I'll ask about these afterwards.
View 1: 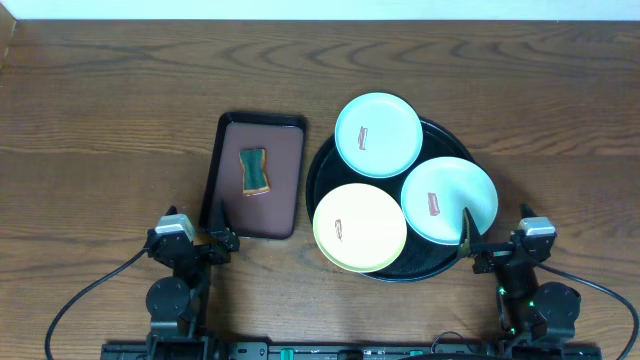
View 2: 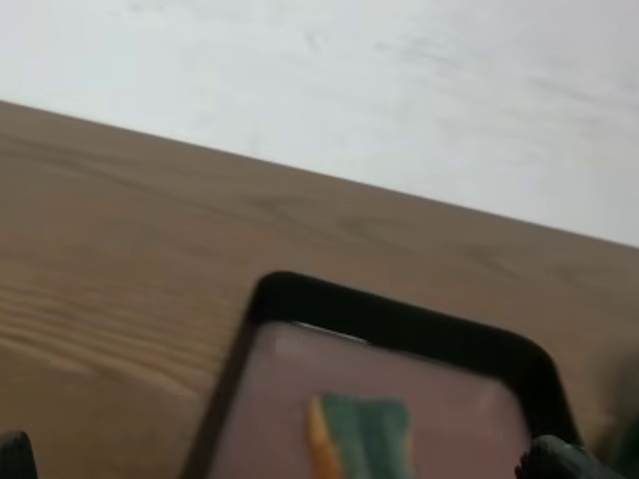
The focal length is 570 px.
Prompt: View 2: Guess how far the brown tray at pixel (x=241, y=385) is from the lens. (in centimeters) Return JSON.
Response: {"estimate_cm": 32.2}

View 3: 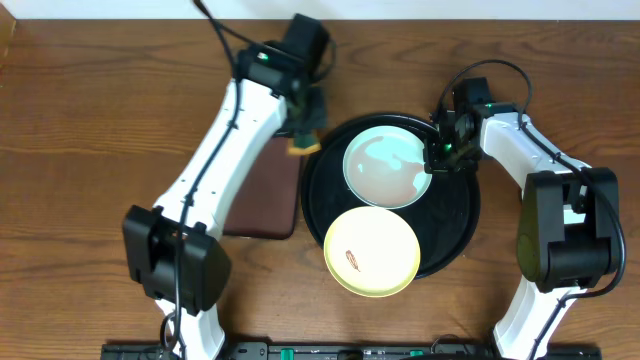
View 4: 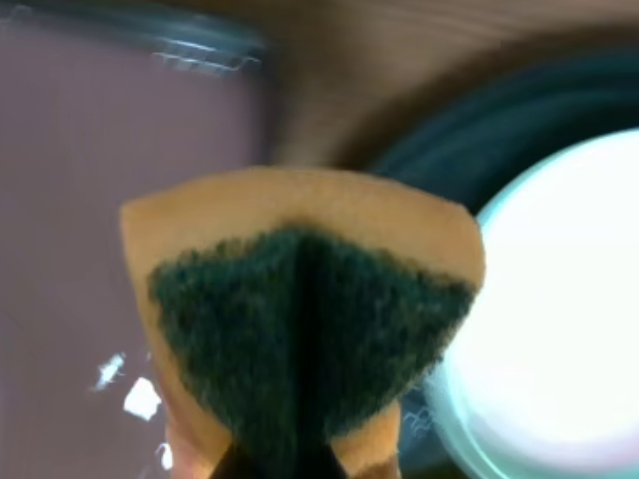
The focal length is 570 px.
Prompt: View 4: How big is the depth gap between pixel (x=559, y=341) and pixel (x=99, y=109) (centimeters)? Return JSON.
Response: {"estimate_cm": 4.3}

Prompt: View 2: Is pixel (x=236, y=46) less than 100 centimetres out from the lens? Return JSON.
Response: {"estimate": true}

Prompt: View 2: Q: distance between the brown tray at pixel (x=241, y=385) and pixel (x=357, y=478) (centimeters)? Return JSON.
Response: {"estimate_cm": 9.6}

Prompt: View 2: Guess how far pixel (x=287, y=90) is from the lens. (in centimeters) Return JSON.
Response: {"estimate_cm": 57.8}

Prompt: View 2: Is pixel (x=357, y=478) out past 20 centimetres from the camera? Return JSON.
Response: {"estimate": true}

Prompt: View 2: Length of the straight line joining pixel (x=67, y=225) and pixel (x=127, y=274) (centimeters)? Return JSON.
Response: {"estimate_cm": 7.6}

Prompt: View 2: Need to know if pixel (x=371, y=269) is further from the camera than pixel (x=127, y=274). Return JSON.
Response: {"estimate": true}

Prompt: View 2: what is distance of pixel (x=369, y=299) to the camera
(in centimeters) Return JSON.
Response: {"estimate_cm": 36.4}

